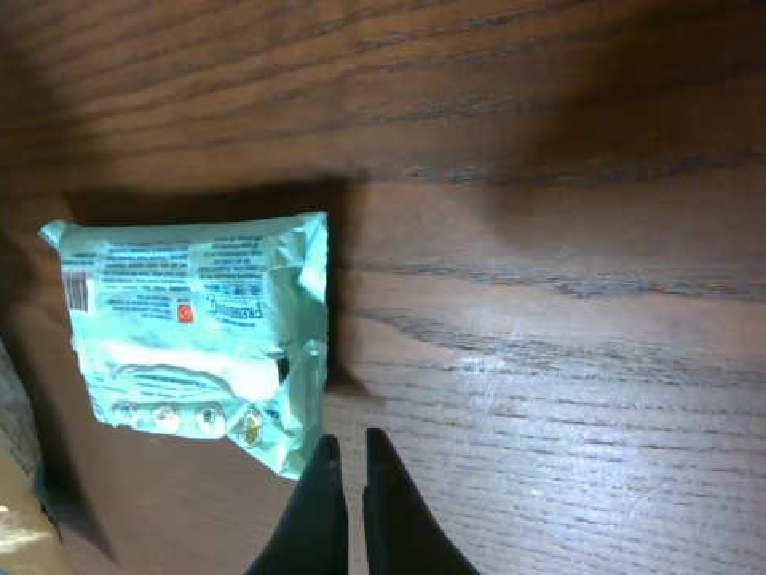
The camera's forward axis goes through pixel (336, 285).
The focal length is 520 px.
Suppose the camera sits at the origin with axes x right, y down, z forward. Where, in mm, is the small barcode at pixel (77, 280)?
-86, -2, 172
